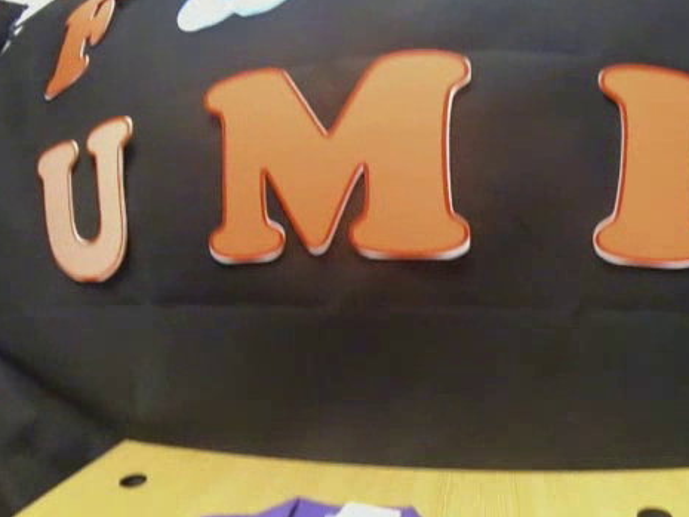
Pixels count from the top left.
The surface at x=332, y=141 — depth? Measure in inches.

It's 23.2 inches away.

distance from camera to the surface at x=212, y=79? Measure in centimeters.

It's roughly 63.7 centimeters from the lens.

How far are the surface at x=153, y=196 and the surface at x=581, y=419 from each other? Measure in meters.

Somewhere around 0.744 meters.

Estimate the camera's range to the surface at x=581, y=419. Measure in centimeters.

Roughly 58.5 centimeters from the viewpoint.

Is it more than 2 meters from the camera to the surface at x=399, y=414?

no

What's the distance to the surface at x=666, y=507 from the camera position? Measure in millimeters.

It's roughly 461 millimeters from the lens.

